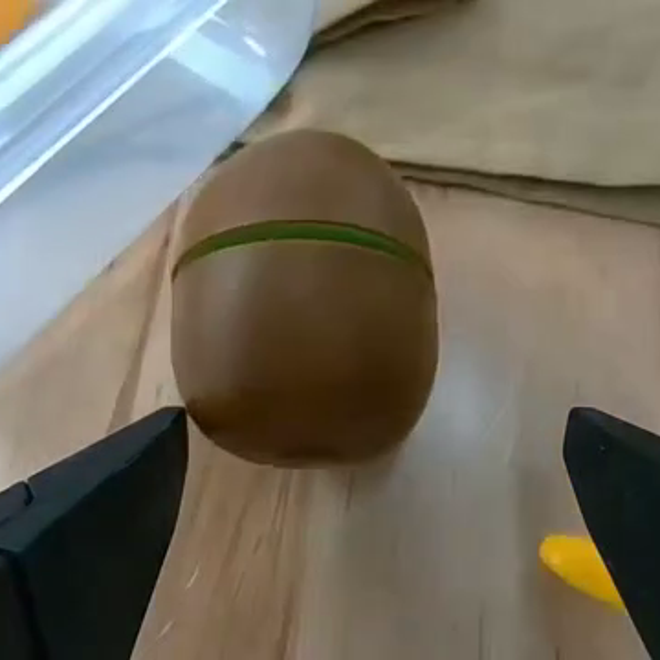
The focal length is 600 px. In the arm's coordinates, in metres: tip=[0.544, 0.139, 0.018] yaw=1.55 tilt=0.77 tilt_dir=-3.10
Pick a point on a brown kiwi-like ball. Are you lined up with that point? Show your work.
Brown kiwi-like ball: pixel (305, 299)
Spot straight below the gripper: (389, 438)
Offset right in the picture ~ -0.013 m
Offset up in the picture ~ 0.018 m
Picture right, in the arm's axes = (cos(yaw), sin(yaw)) = (cos(1.55), sin(1.55)) = (0.021, 1.000)
Picture up, in the arm's axes = (-sin(yaw), cos(yaw)) = (-1.000, 0.021)
Move = offset right * picture right + offset up * picture up = -0.013 * (0.021, 1.000) + 0.018 * (-1.000, 0.021) = (-0.018, -0.013) m
Goal = tip + move = (0.544, 0.139) + (-0.018, -0.013) = (0.526, 0.126) m
Distance to move = sqrt((-0.018)**2 + (-0.013)**2) = 0.022 m
Lined up (within 0.02 m)? 0.022 >= 0.02, so no
